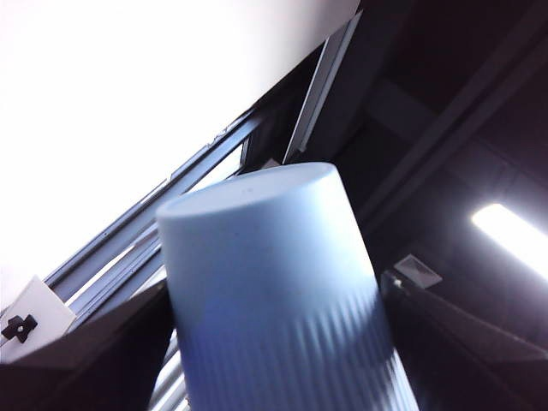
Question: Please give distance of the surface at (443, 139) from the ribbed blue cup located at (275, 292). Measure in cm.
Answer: Approximately 219 centimeters.

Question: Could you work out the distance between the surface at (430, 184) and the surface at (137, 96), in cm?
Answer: Approximately 203 centimeters.

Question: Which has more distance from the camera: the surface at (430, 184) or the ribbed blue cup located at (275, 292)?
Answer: The surface at (430, 184).

